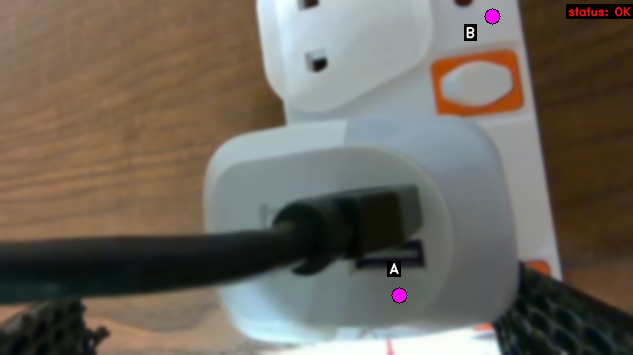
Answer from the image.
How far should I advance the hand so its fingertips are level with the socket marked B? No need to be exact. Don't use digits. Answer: four centimetres
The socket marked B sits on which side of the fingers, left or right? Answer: right
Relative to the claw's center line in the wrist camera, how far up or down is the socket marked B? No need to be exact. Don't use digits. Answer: six centimetres up
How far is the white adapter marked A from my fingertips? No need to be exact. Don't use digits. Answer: three centimetres
